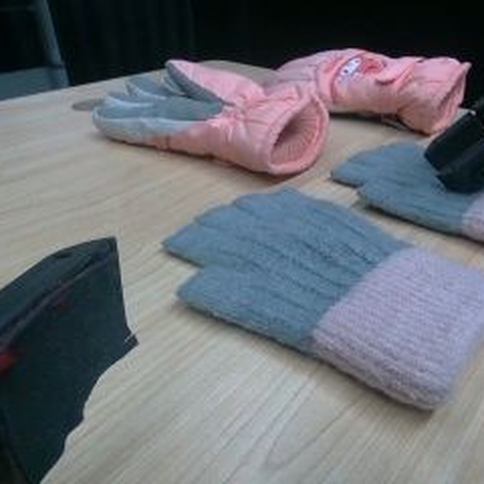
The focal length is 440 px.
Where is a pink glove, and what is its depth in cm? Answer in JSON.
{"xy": [361, 81], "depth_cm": 40.0}
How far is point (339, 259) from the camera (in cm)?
20.5
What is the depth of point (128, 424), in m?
0.145
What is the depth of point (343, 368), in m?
0.160
